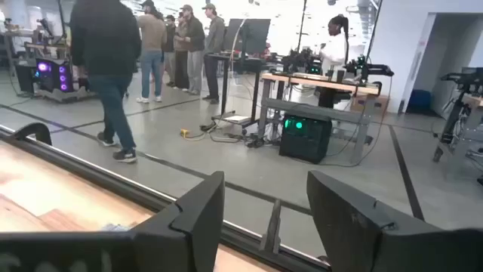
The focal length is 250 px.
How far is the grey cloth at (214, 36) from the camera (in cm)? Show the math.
Physical span ≈ 50.6 cm
Endpoints: (212, 53), (218, 16)
Span in pixels = √((218 − 212)² + (53 − 16)²) = 37 px
Depth = focal length × physical span ÷ span in pixels = 250 × 50.6 ÷ 37 = 341.9 cm
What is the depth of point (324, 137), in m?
2.665
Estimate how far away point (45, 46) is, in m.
4.196
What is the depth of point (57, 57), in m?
4.213
